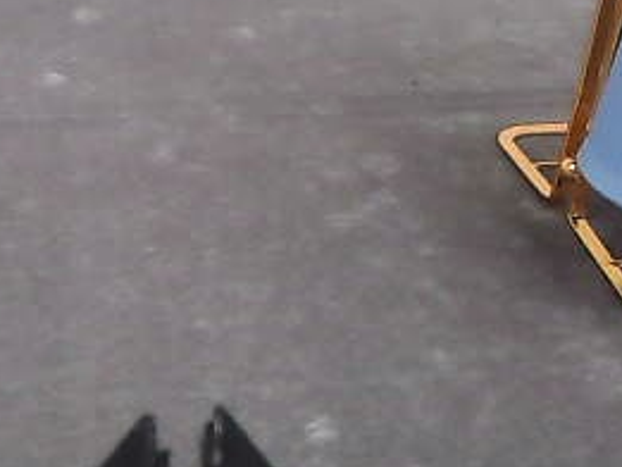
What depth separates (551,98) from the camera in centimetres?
48.1

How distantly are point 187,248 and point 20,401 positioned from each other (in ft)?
0.292

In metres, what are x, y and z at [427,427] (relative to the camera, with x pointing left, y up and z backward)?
(-0.031, -0.053, -0.304)

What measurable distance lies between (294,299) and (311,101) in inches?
5.59

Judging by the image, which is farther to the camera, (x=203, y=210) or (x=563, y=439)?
(x=203, y=210)

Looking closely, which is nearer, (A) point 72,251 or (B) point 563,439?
(B) point 563,439

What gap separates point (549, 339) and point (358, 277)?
6.1 centimetres

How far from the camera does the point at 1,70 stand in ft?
1.536

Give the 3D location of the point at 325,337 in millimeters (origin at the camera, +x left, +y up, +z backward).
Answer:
(-4, -31, -332)

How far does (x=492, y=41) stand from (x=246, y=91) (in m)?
0.135

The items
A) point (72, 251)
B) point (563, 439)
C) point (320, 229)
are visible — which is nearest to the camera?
point (563, 439)

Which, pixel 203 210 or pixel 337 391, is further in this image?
pixel 203 210

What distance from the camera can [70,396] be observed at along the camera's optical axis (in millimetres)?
299

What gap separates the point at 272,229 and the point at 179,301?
0.053 meters

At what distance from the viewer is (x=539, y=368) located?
12.97 inches

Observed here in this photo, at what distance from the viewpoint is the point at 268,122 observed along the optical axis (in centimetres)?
44.5

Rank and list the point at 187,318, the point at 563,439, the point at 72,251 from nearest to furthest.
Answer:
the point at 563,439
the point at 187,318
the point at 72,251

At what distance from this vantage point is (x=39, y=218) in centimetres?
37.2

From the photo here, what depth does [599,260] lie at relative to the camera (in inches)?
14.80

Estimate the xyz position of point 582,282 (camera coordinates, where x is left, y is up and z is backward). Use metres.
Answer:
(-0.088, -0.016, -0.367)

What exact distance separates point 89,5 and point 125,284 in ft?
0.790

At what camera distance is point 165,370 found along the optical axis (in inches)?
12.28

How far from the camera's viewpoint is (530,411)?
0.314 meters
